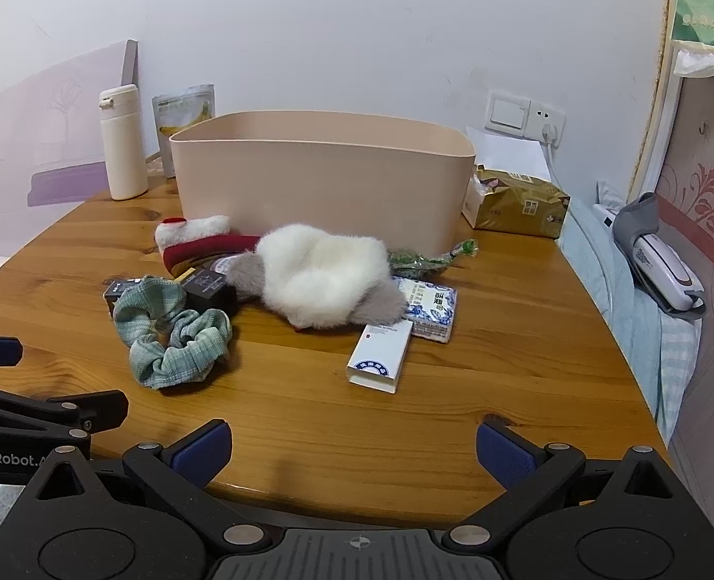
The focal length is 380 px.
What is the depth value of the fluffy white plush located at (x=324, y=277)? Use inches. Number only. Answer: 10.6
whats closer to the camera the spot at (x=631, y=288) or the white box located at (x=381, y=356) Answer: white box located at (x=381, y=356)
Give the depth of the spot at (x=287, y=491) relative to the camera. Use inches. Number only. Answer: 6.8
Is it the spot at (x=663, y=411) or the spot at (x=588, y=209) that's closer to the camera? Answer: spot at (x=663, y=411)
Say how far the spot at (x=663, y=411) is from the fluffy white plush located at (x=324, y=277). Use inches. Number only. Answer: 22.0
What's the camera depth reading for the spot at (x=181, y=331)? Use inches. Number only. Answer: 9.5
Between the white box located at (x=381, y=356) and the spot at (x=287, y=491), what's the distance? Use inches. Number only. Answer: 4.1
